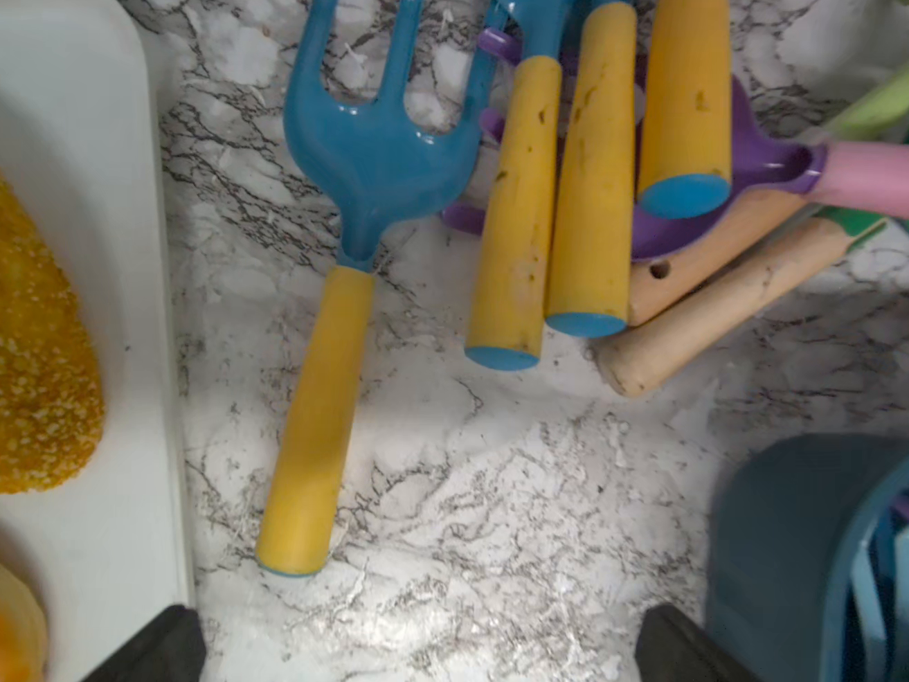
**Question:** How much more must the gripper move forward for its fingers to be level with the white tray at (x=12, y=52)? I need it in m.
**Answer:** 0.136 m

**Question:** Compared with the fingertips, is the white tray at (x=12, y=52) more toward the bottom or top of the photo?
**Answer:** Top

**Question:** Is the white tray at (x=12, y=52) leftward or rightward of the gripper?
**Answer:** Left

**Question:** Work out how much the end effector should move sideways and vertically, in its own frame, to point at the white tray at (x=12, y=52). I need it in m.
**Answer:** Left by 0.144 m and up by 0.107 m

